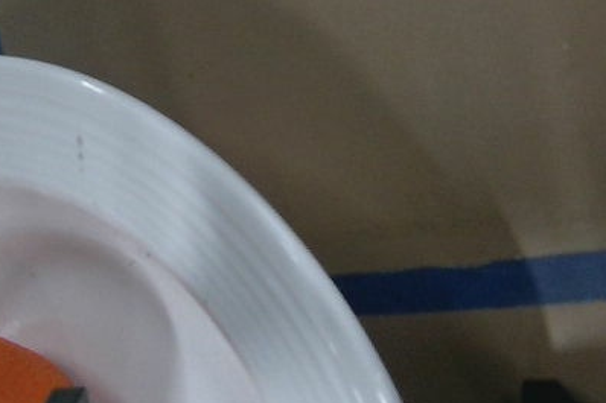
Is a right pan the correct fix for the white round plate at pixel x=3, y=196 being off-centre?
no

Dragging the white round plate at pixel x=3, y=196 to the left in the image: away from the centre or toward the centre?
away from the centre

